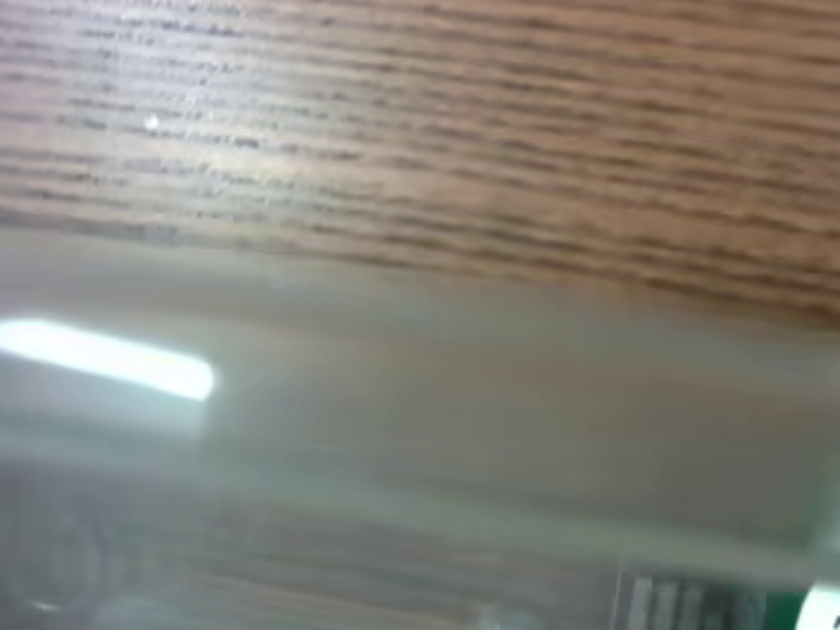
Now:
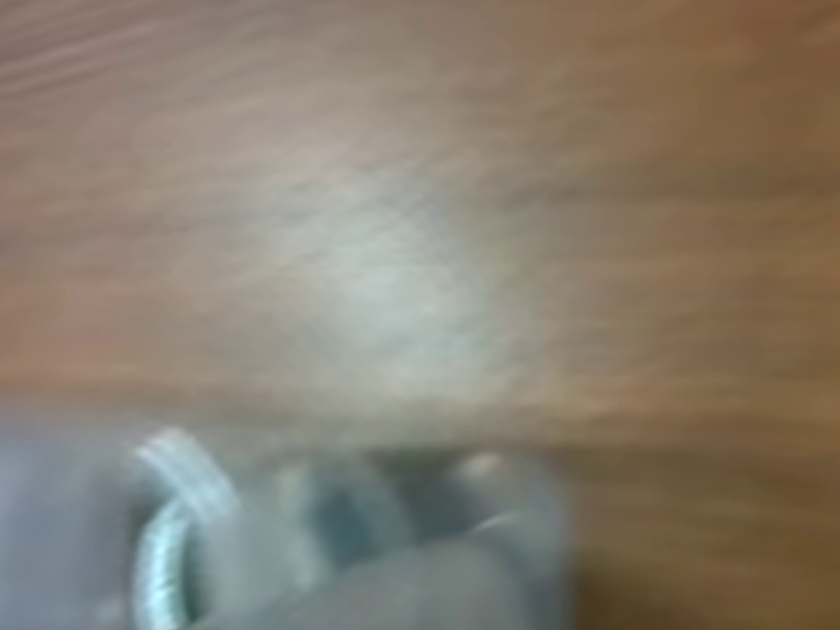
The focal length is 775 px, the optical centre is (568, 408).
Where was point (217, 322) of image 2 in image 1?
[707, 125]
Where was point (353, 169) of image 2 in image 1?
out of view
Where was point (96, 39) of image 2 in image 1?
out of view
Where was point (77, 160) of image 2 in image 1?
out of view
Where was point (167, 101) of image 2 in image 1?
out of view
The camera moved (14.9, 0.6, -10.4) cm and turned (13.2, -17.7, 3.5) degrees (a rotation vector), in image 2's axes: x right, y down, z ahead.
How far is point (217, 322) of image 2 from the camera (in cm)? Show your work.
Match in image 1: (707, 125)
Lens distortion: small
Without the rotation = (707, 125) rotated by (-13.2, 17.7, -3.5) degrees = (947, 281)
Shift in x = 947 - 217 = 730 px
Pixels from centre = 947 - 568 = 379 px
Depth = (focal length * move right - pixels from centre * move ahead) / shift = (775 * 14.9 - 379 * (-10.4)) / 730 = (11547.5 - (-3941.6)) / 730 = 15489.1 / 730 = 21.2 cm
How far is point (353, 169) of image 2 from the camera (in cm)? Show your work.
Match in image 1: out of view, so can't triangulate
Estimated depth ≈ 19.2 cm
